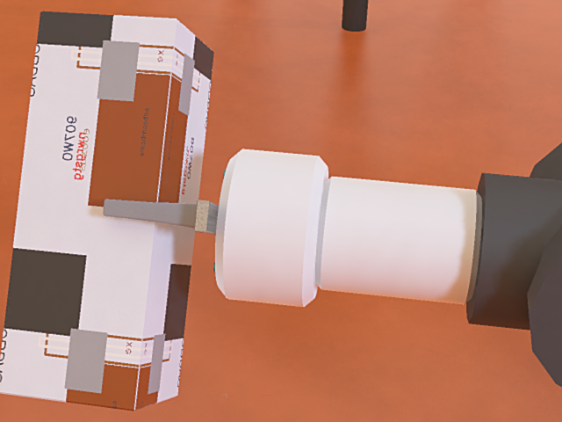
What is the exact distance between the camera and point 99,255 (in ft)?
1.609

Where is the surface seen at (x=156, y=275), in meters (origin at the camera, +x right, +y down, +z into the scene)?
(-0.058, 0.030, 0.496)

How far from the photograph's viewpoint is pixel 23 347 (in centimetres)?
49.4

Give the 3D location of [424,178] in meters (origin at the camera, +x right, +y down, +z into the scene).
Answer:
(0.119, -0.027, 0.887)

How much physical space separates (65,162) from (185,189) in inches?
2.51

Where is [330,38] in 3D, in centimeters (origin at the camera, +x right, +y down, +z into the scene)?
(5.4, -18.8, 116.3)

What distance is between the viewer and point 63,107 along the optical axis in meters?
0.499

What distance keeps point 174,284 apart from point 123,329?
1.87 inches

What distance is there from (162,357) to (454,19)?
81.0 cm

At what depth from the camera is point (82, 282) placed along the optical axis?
491 millimetres

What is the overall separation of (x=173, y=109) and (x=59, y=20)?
6.9 cm

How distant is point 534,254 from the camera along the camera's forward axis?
0.471m

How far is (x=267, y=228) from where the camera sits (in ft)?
1.582

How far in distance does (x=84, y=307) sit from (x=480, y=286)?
0.180 m

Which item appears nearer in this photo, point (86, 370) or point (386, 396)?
point (86, 370)

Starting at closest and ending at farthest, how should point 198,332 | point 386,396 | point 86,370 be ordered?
point 86,370, point 386,396, point 198,332

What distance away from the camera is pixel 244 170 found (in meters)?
0.494

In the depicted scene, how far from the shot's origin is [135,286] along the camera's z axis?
486 mm

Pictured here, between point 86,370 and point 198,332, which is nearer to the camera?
point 86,370

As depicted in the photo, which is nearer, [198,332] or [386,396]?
[386,396]

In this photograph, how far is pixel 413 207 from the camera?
0.490m

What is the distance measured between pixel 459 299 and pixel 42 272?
195 mm

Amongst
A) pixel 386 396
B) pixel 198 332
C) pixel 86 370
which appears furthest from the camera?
pixel 198 332
